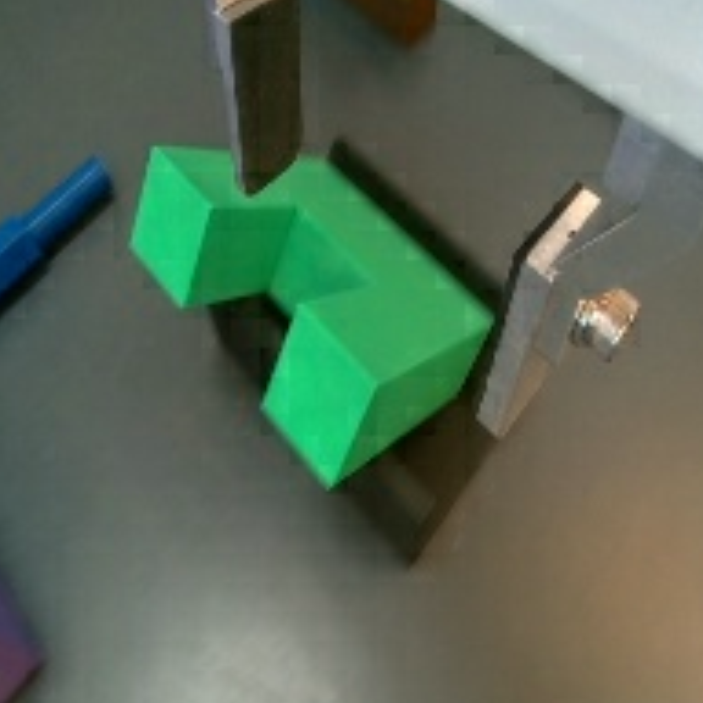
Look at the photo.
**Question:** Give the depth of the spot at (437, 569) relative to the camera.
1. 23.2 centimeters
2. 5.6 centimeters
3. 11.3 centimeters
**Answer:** 1. 23.2 centimeters

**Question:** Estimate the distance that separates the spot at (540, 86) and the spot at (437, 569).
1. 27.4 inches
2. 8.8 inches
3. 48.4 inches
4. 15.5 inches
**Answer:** 2. 8.8 inches

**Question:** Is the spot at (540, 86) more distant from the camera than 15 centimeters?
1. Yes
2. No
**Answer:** 1. Yes

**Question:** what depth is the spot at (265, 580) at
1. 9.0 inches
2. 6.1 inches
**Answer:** 1. 9.0 inches

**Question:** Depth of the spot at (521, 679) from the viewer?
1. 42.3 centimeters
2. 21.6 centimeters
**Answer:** 2. 21.6 centimeters

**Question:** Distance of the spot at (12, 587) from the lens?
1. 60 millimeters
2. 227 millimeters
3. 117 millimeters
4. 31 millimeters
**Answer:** 2. 227 millimeters

